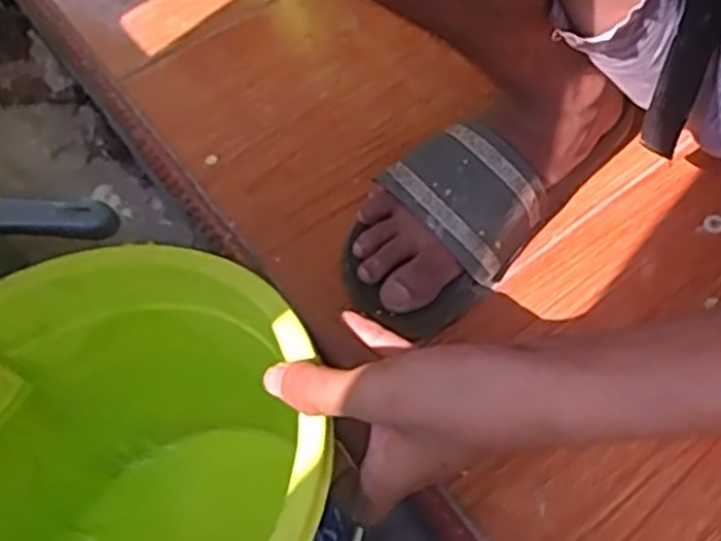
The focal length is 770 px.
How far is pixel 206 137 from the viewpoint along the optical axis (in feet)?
2.252

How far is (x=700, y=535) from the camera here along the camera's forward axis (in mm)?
418

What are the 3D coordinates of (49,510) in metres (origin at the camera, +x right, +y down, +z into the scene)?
(-0.178, 0.142, 0.511)

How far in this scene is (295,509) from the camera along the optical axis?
0.329 metres

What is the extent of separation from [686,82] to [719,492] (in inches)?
9.39

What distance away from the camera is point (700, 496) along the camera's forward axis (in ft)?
1.409

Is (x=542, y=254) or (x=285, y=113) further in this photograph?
(x=285, y=113)

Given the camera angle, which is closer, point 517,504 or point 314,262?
point 517,504

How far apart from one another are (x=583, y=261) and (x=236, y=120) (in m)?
0.330

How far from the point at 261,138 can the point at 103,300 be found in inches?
10.84

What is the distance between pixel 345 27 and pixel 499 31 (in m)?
0.365

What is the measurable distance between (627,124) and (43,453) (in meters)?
0.452

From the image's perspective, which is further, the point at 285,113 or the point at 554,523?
the point at 285,113

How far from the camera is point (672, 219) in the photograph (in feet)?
1.768

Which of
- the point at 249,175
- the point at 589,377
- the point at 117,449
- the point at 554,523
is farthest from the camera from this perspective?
the point at 249,175

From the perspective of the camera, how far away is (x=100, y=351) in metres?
0.472

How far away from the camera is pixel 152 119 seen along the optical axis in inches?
27.96

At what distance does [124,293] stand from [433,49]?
380 mm

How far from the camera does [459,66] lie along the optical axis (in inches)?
26.22

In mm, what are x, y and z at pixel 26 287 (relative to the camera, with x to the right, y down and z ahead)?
(-160, 7, 424)

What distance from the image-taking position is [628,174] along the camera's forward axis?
56.9 centimetres

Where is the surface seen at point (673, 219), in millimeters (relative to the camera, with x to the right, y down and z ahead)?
(232, -38, 538)

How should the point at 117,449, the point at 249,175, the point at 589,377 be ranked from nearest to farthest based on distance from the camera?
the point at 589,377, the point at 117,449, the point at 249,175
